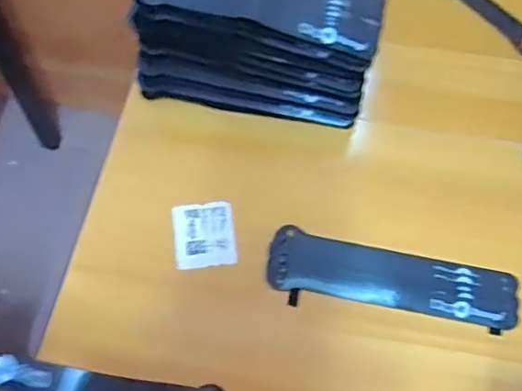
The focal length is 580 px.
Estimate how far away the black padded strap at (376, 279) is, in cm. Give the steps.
Opposite edges: (267, 260), (518, 316)
True size ~ 21.0 cm
Apparent size = sqrt((518 - 267)**2 + (316 - 260)**2) = 257 px
Distance from the camera = focal length * true size / apparent size = 580 * 21.0 / 257 = 47.4 cm
